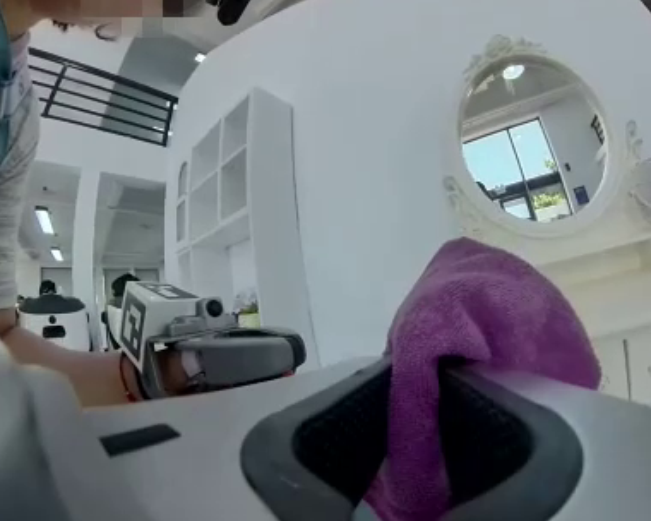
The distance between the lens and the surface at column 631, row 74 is 0.274 m.
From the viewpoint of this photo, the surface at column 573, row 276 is 0.464 m away.
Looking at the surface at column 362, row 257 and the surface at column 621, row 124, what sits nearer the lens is the surface at column 621, row 124.
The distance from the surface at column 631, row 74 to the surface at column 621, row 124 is 0.191 m.
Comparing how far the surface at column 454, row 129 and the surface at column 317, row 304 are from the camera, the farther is the surface at column 317, row 304.
